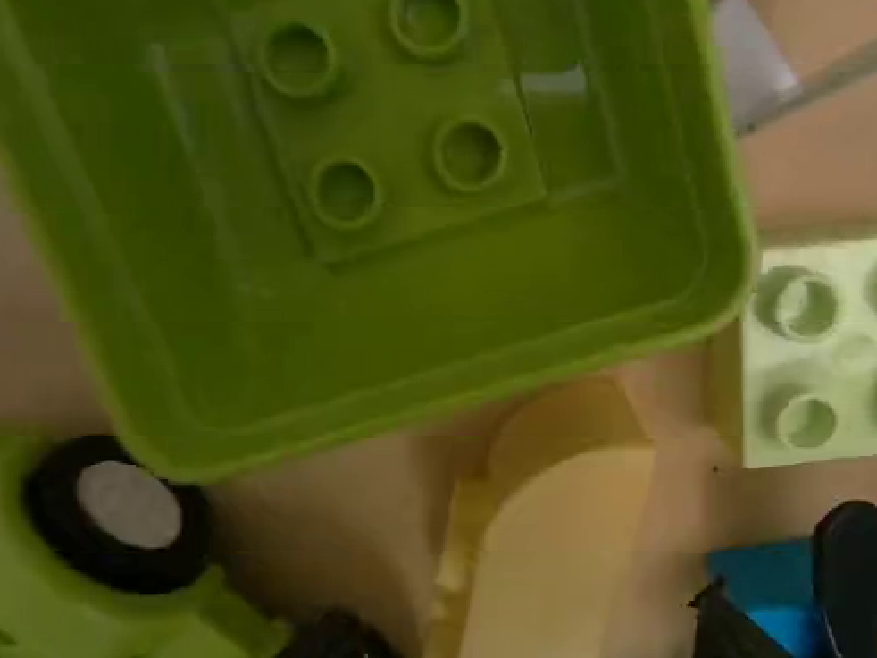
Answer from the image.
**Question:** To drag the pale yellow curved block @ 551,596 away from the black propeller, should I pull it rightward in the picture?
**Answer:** no

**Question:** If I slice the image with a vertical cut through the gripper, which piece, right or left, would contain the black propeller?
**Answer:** right

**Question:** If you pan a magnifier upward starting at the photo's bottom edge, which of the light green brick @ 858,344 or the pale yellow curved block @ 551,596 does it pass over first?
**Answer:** the pale yellow curved block

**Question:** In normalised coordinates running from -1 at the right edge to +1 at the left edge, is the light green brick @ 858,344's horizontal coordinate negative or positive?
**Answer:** negative

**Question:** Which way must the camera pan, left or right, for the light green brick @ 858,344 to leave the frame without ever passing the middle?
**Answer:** left

